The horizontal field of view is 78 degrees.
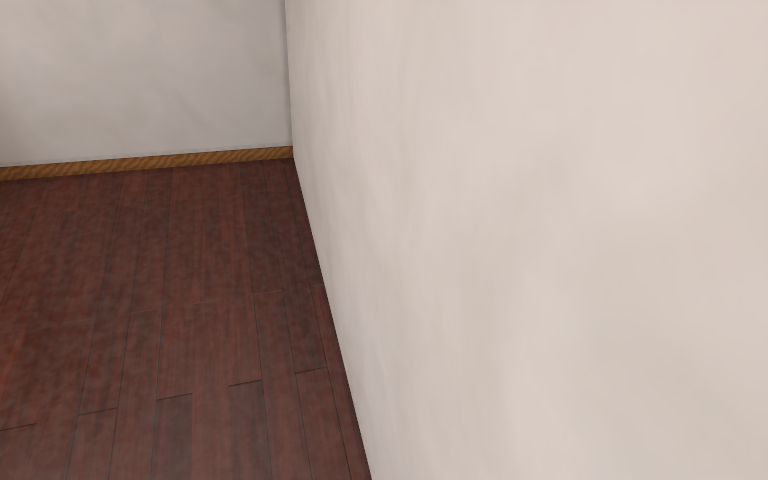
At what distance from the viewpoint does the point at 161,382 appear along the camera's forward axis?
1.827m

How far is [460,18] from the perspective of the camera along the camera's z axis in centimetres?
57.4

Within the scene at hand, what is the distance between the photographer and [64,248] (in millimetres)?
2283

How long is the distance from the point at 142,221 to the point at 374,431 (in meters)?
1.726

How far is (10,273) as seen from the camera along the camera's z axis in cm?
214.6

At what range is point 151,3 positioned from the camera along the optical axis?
2231 mm

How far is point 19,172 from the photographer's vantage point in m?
2.598

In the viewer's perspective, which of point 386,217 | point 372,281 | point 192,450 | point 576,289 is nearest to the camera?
point 576,289

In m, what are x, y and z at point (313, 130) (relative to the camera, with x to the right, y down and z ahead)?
(-0.292, -0.454, 1.956)

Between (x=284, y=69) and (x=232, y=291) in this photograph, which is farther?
(x=284, y=69)

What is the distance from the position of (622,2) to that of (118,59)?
262.0cm

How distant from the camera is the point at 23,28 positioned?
216.3 centimetres

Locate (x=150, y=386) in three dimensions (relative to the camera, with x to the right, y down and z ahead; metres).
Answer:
(-0.896, 0.562, 1.811)

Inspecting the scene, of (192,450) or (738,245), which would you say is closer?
(738,245)

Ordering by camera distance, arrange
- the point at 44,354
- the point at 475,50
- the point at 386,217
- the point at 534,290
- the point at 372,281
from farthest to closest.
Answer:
the point at 44,354 → the point at 372,281 → the point at 386,217 → the point at 475,50 → the point at 534,290

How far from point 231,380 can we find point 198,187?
4.229ft

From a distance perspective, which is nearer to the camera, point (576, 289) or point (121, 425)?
point (576, 289)

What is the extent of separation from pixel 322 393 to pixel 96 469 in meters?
0.789

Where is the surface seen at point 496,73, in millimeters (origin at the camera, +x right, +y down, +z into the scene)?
(121, -180, 509)

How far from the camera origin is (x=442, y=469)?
0.863 metres

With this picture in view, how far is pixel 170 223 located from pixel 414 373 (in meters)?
1.950

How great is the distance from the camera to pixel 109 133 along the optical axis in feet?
8.521

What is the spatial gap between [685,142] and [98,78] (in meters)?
2.763
